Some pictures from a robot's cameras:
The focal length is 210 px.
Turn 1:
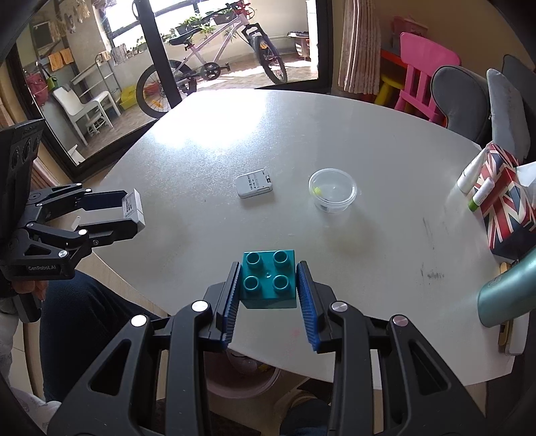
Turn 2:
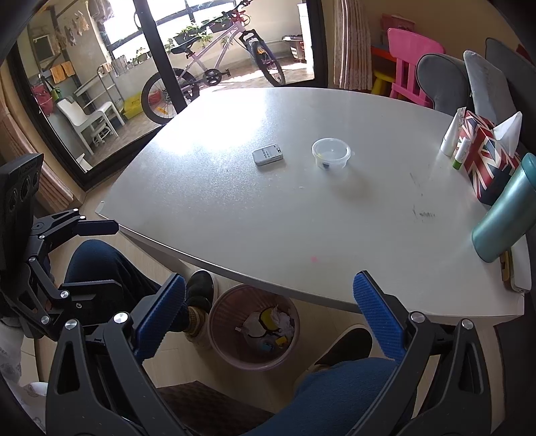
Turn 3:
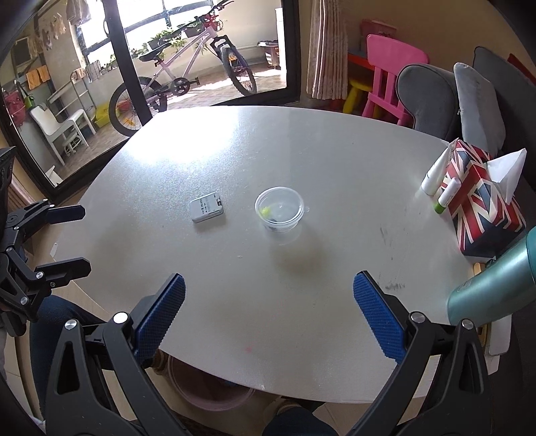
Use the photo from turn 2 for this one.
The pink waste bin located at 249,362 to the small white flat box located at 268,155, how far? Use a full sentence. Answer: The 3D distance between the pink waste bin located at 249,362 and the small white flat box located at 268,155 comes to 46.7 centimeters.
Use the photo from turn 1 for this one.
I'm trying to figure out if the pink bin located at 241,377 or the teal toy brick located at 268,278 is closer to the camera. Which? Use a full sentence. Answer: Of the teal toy brick located at 268,278 and the pink bin located at 241,377, the one nearer the lens is the teal toy brick.
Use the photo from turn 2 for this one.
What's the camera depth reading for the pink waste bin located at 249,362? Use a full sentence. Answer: The z-distance from the camera to the pink waste bin located at 249,362 is 41.6 centimeters.
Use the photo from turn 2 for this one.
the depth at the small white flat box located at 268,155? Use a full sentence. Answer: The range from the camera to the small white flat box located at 268,155 is 33.2 centimeters.
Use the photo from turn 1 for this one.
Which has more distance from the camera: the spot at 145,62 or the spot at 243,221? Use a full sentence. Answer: Of the spot at 243,221 and the spot at 145,62, the one sitting further away is the spot at 145,62.
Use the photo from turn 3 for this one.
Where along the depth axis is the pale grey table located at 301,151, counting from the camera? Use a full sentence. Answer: Seen from the camera, the pale grey table located at 301,151 lies at a depth of 34.9 centimeters.
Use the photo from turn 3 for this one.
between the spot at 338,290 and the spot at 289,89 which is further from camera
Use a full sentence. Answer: As for the spot at 338,290 and the spot at 289,89, the farther away is the spot at 289,89.
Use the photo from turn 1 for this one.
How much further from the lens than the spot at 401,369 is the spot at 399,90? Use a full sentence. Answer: Compared with the spot at 401,369, the spot at 399,90 is farther from the lens by 92.0 centimeters.
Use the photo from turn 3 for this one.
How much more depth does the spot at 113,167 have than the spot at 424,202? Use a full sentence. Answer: Compared with the spot at 424,202, the spot at 113,167 is farther from the lens by 13.3 centimeters.
